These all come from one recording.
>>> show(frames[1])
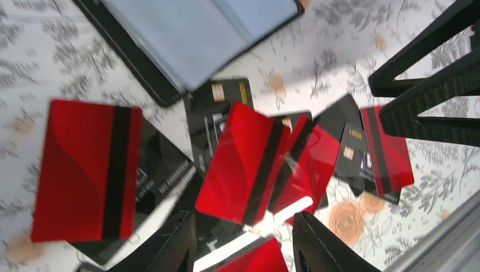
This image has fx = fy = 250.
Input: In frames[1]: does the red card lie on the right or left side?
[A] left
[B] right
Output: [A] left
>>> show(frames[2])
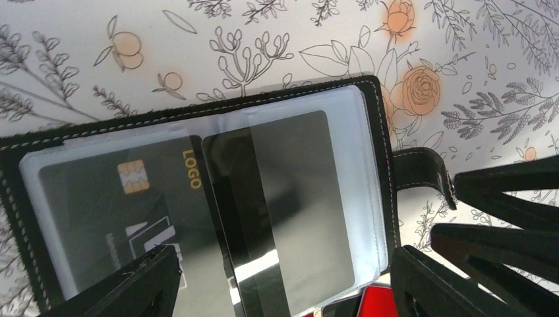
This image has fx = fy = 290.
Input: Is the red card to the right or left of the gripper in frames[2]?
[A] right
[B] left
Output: [A] right
